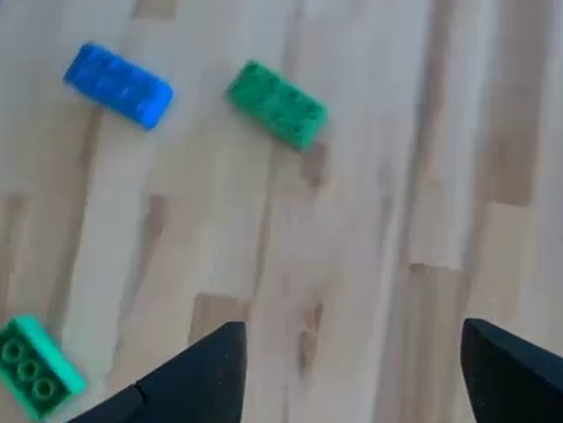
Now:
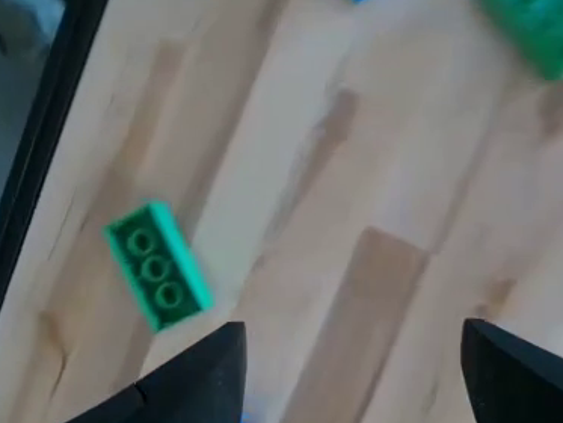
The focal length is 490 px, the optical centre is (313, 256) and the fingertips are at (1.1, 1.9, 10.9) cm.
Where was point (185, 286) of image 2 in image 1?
[56, 377]
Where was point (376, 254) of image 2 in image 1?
[209, 313]
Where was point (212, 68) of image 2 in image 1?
[51, 204]
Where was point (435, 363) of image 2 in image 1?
[279, 390]
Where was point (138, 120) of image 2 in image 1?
[0, 257]
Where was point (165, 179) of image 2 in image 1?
[30, 297]
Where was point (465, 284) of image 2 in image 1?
[286, 318]
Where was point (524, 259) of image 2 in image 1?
[325, 285]
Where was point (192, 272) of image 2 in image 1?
[60, 365]
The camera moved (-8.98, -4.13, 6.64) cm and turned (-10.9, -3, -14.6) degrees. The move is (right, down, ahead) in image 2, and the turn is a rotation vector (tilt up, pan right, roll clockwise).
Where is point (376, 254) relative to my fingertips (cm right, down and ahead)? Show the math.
In image 1: (209, 313)
Lens distortion: small
Without the rotation = (209, 313) rotated by (10.9, 3, 14.6) degrees = (236, 196)
Shift in x = 236 - 376 = -140 px
Pixels from centre = 236 - 313 = -77 px
Depth = (focal length · move right - pixels from centre · move ahead) / shift = (490 · (-8.98) - (-77) · 6.64) / (-140) = (-4400.2 - (-511.28)) / (-140) = -3888.92 / (-140) = 27.8 cm
Right of the camera = (x - centre x) · depth / focal length = (376 - 313) · 27.8 / 490 = 3.6 cm
Down from the camera = (y - centre y) · depth / focal length = (254 - 256) · 27.8 / 490 = -0.1 cm
Offset = (right, down, depth) - fingertips = (3.6, -0.1, 27.8) - (1.1, 1.9, 10.9) = (2.5, -2.0, 16.9) cm
Between the fingers? no
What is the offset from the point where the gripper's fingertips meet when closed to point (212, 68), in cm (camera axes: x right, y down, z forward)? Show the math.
In image 1: (51, 204)
Lens distortion: small
Without the rotation = (51, 204) rotated by (10.9, 3, 14.6) degrees = (104, 46)
Shift in x = 104 - 212 = -108 px
Pixels from centre = 104 - 313 = -209 px
Depth = (focal length · move right - pixels from centre · move ahead) / shift = (490 · (-8.98) - (-209) · 6.64) / (-108) = (-4400.2 - (-1387.76)) / (-108) = -3012.44 / (-108) = 27.9 cm
Right of the camera = (x - centre x) · depth / focal length = (212 - 313) · 27.9 / 490 = -5.8 cm
Down from the camera = (y - centre y) · depth / focal length = (68 - 256) · 27.9 / 490 = -10.7 cm
Offset = (right, down, depth) - fingertips = (-5.8, -10.7, 27.9) - (1.1, 1.9, 10.9) = (-6.9, -12.6, 17.0) cm
Between the fingers? no
